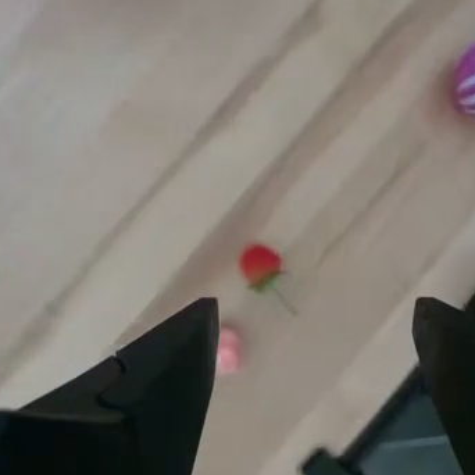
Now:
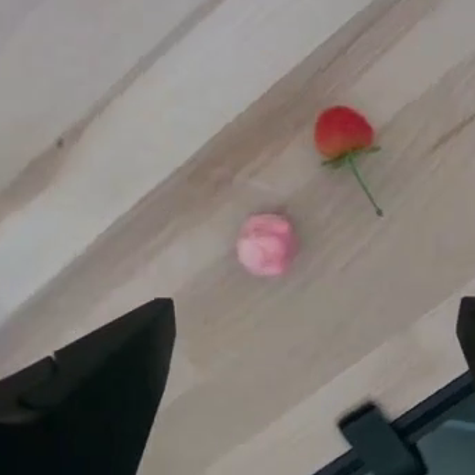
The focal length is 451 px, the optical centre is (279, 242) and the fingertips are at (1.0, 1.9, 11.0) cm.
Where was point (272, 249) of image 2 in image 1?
[227, 355]
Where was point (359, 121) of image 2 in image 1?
[270, 255]
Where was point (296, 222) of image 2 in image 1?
[240, 329]
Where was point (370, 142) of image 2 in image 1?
[279, 267]
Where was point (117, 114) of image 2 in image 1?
[99, 273]
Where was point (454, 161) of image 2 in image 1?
[338, 265]
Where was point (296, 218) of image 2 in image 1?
[239, 327]
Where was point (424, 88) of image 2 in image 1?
[308, 221]
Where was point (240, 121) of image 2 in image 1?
[188, 264]
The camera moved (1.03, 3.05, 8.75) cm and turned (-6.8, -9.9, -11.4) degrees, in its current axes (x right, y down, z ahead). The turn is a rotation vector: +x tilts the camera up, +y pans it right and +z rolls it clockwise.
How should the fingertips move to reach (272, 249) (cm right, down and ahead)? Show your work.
Match in image 1: (227, 355)
Lens distortion: small
Corrected for the turn = (227, 355) rotated by (6.8, 9.9, 11.4) degrees = (290, 295)
Parallax in y = 295 - 249 = 46 px
Pixels from centre = 295 - 242 = 53 px
Depth = (focal length * move down - pixels from centre * move ahead) / parallax = (451 * 3.05 - 53 * 8.75) / 46 = (1375.55 - 463.75) / 46 = 911.8 / 46 = 19.8 cm
Right of the camera = (x - centre x) * depth / focal length = (272 - 279) * 19.8 / 451 = -0.3 cm
Down from the camera = (y - centre y) * depth / focal length = (249 - 242) * 19.8 / 451 = 0.3 cm
Offset = (right, down, depth) - fingertips = (-0.3, 0.3, 19.8) - (1.0, 1.9, 11.0) = (-1.3, -1.6, 8.8) cm
If I closed now, would that point be between the fingertips? no
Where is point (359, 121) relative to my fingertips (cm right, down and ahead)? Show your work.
Match in image 1: (270, 255)
Lens distortion: small
Corrected for the turn = (270, 255) rotated by (6.8, 9.9, 11.4) degrees = (351, 207)
Parallax in y = 207 - 121 = 86 px
Pixels from centre = 207 - 242 = -35 px
Depth = (focal length * move down - pixels from centre * move ahead) / parallax = (451 * 3.05 - (-35) * 8.75) / 86 = (1375.55 - (-306.25)) / 86 = 1681.8 / 86 = 19.6 cm
Right of the camera = (x - centre x) * depth / focal length = (359 - 279) * 19.6 / 451 = 3.5 cm
Down from the camera = (y - centre y) * depth / focal length = (121 - 242) * 19.6 / 451 = -5.3 cm
Offset = (right, down, depth) - fingertips = (3.5, -5.3, 19.6) - (1.0, 1.9, 11.0) = (2.5, -7.2, 8.6) cm
If I closed now, would that point be between the fingertips? no
